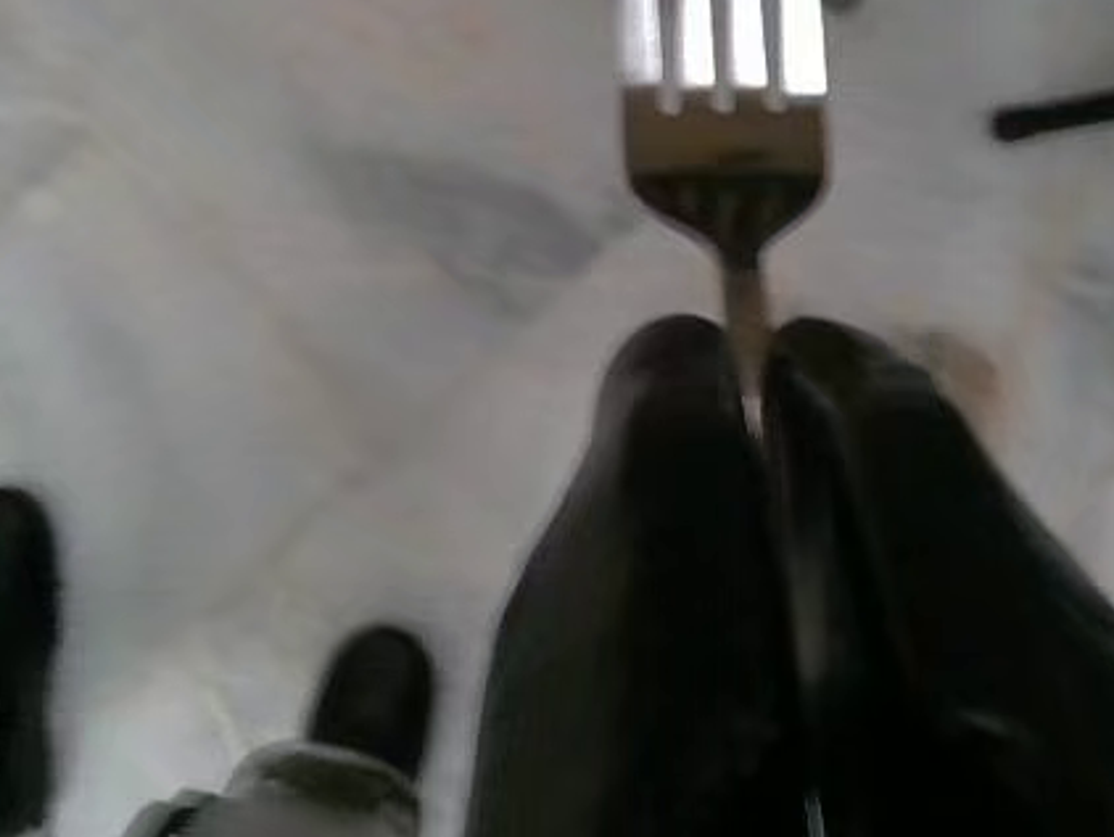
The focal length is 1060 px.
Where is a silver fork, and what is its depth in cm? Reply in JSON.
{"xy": [724, 143], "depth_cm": 11.4}
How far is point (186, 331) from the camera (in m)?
0.654
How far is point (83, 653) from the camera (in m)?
0.616
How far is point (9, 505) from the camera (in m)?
0.616
